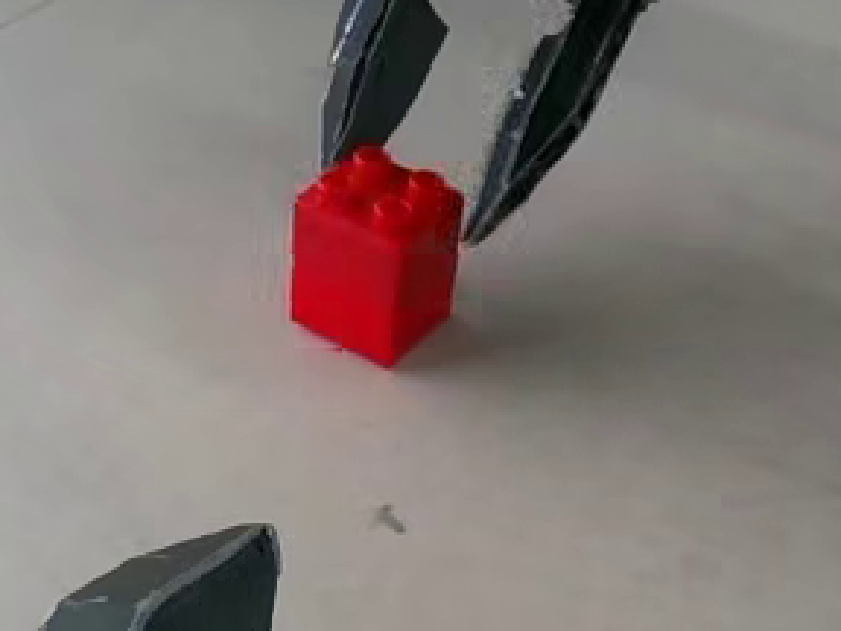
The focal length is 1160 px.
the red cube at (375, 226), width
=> roughly 3.9 cm
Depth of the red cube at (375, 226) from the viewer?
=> roughly 26.4 cm
